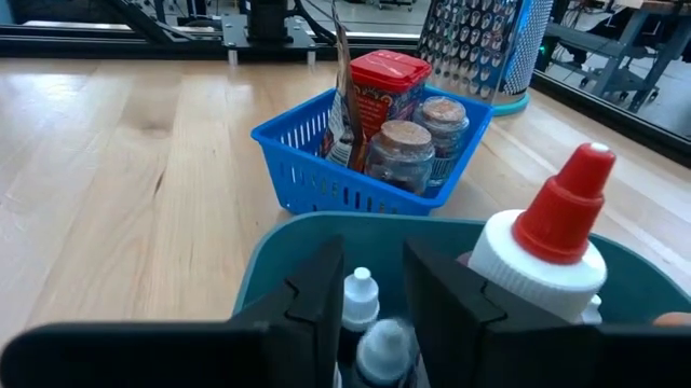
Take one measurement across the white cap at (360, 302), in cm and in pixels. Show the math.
Real size ~ 2.5 cm
Opposite edges: (359, 331), (363, 267)
Apparent size = sqrt((363 - 359)**2 + (331 - 267)**2) = 64 px
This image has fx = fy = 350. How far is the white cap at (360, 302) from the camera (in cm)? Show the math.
Distance = focal length * real size / apparent size = 350 * 2.5 / 64 = 13.7 cm
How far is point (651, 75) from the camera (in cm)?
301.0
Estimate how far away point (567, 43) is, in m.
2.987
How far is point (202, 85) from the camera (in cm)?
39.6
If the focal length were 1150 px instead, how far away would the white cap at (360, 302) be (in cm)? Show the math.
Distance = focal length * real size / apparent size = 1150 * 2.5 / 64 = 44.9 cm
